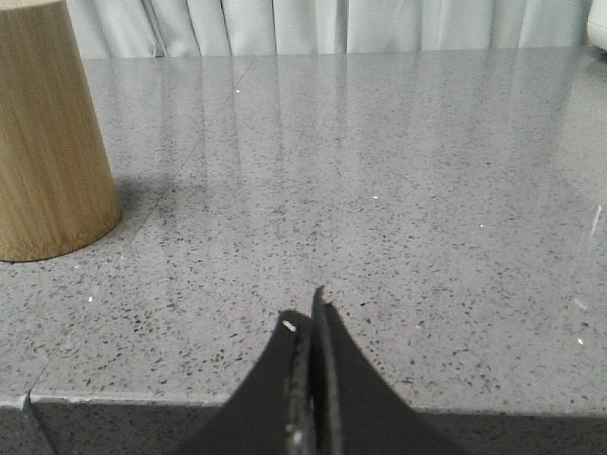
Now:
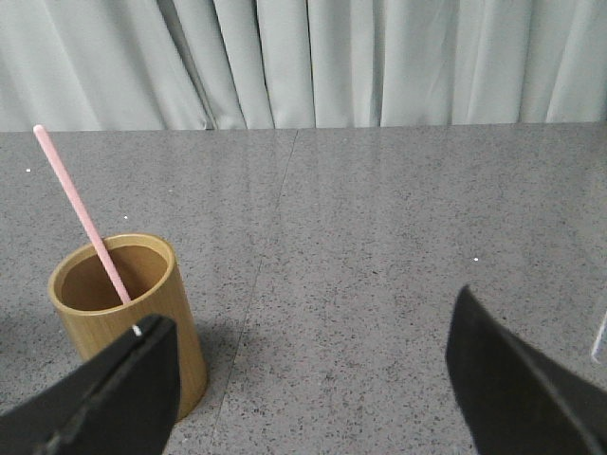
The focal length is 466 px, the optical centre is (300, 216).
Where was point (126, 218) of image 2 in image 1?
hidden
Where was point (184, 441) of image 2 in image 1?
[77, 267]
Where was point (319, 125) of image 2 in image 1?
[279, 51]
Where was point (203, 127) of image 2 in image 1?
[152, 55]
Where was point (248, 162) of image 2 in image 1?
[198, 75]
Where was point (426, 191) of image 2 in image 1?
[395, 89]
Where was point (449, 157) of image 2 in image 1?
[419, 69]
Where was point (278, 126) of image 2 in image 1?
[235, 52]
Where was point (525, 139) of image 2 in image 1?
[499, 58]
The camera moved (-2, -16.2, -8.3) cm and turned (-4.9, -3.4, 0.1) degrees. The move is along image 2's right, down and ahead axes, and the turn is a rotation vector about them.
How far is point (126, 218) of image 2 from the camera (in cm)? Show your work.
Same point in image 1: hidden, so can't triangulate
Depth ≈ 60.2 cm
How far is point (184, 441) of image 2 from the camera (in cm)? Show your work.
Same point in image 1: (77, 267)
Lens distortion: small
Corrected for the turn = (77, 267) rotated by (4.9, 3.4, -0.1) degrees = (111, 226)
Shift in y = 226 - 441 = -215 px
Pixels from centre = 226 - 216 = 10 px
Depth = (focal length · move down - pixels from centre · move ahead) / shift = (466 · (-16.2) - 10 · (-8.3)) / (-215) = (-7549.2 - (-83)) / (-215) = -7466.2 / (-215) = 34.7 cm
